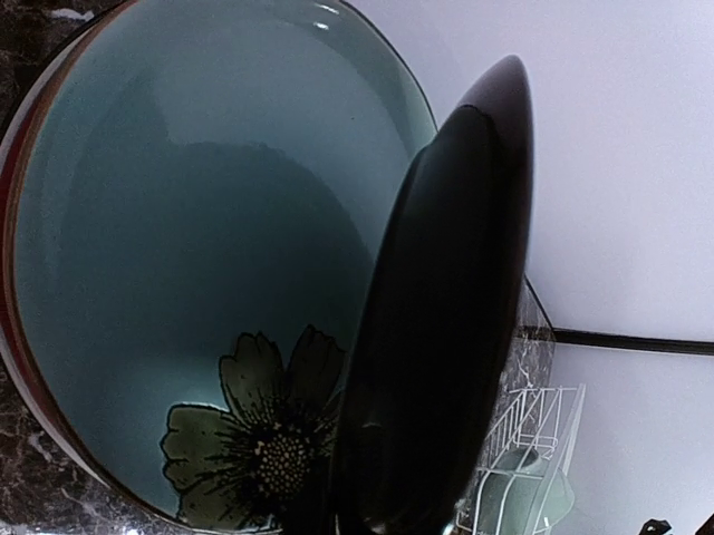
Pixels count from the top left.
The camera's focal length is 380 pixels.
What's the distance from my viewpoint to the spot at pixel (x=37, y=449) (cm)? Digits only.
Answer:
9.7
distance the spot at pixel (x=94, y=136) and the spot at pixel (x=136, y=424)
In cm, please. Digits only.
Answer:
6.9
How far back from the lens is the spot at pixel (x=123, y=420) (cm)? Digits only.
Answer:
7.5
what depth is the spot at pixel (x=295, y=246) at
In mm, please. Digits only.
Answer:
131
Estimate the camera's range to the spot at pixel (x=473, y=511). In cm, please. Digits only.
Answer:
33.0
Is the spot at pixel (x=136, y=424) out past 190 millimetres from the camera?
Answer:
nope
